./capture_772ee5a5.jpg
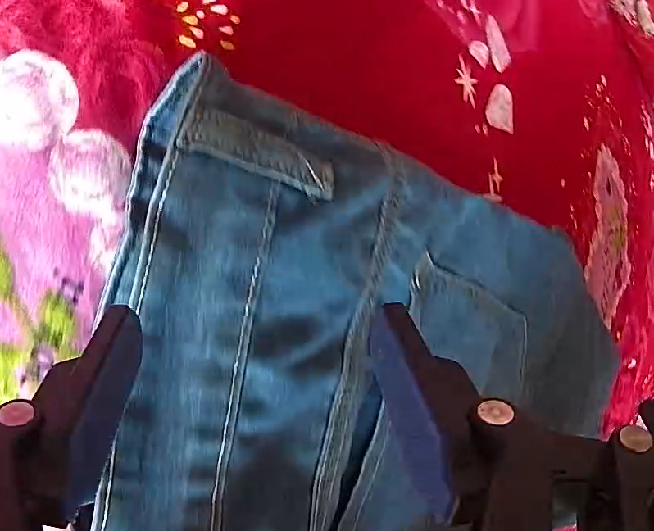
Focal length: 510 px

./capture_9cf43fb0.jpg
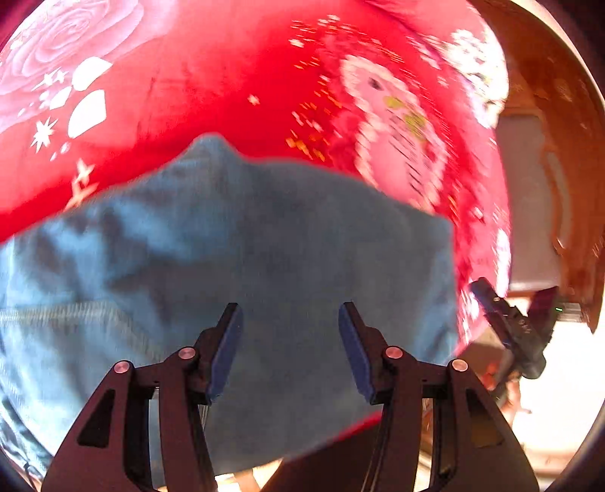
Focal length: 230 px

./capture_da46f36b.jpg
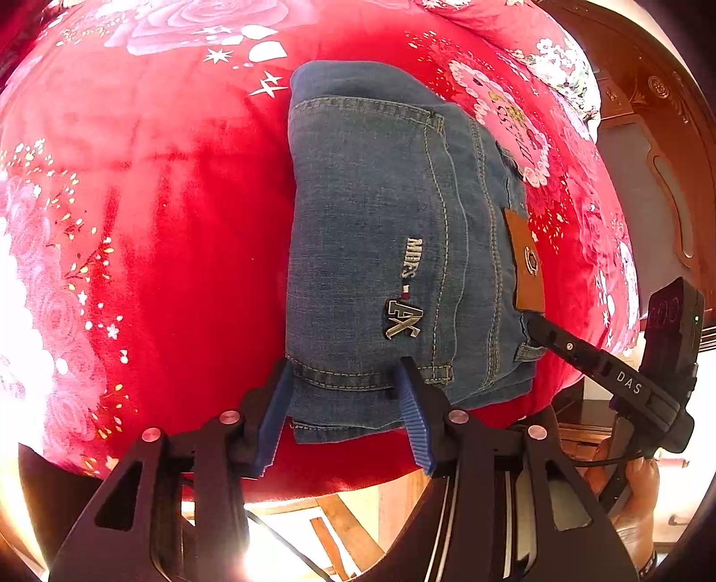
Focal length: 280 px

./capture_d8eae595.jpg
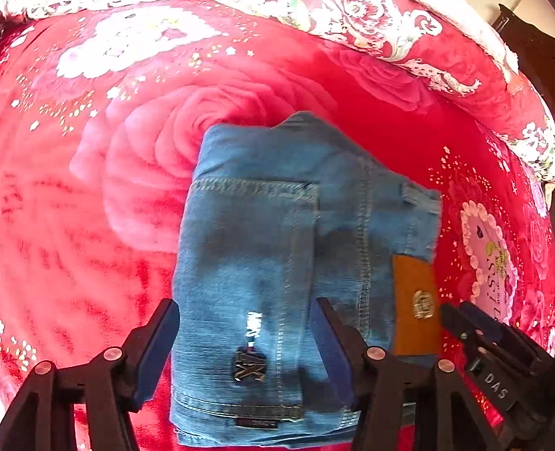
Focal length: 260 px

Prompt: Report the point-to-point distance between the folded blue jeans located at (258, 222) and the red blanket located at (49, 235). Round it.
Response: roughly 17 centimetres

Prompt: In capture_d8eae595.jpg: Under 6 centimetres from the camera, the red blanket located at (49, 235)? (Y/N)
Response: N

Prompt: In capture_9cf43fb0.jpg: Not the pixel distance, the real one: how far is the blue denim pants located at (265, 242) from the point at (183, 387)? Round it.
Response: Straight line: 11 centimetres.

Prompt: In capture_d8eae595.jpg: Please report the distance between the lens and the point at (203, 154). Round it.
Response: 17 centimetres, roughly.

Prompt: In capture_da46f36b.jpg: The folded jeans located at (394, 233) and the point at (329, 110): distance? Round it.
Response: I'd say 8 centimetres.

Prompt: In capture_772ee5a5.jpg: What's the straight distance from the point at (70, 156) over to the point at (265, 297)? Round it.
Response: roughly 8 centimetres

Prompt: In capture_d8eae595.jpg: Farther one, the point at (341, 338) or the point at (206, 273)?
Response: The point at (206, 273) is the more distant one.

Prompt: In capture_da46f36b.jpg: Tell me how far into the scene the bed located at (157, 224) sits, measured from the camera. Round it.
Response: About 12 centimetres from the camera.

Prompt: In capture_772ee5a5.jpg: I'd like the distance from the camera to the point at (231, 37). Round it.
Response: About 18 centimetres.

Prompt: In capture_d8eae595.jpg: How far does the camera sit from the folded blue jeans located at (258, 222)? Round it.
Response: The depth is 15 centimetres.

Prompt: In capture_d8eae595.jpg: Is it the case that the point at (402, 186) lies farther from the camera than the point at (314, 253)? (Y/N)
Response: Y

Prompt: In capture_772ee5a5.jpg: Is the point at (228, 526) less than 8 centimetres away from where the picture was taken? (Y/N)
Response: N

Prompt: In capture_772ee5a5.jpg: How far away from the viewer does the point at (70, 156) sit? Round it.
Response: The camera is 14 centimetres from the point at (70, 156).

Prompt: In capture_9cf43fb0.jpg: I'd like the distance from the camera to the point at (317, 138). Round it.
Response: Its depth is about 19 centimetres.

